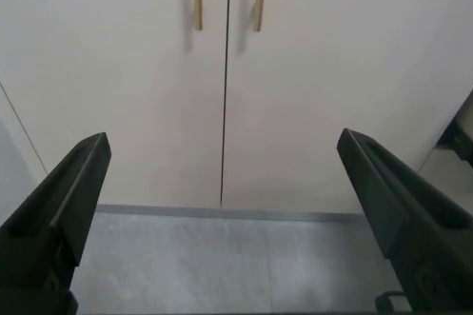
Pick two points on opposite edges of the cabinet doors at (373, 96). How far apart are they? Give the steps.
Actual size ≈ 39.1 cm
Endpoints: (227, 96), (466, 96)
Size in the image = 466 - 227 = 239 px
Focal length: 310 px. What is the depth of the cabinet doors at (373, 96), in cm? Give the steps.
Depth = focal length × actual size / size in the image = 310 × 39.1 / 239 = 50.7 cm
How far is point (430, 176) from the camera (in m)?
0.633
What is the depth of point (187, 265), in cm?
74.8
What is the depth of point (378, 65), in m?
0.470
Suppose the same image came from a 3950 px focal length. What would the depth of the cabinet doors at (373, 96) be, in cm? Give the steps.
Depth = focal length × actual size / size in the image = 3950 × 39.1 / 239 = 646.2 cm
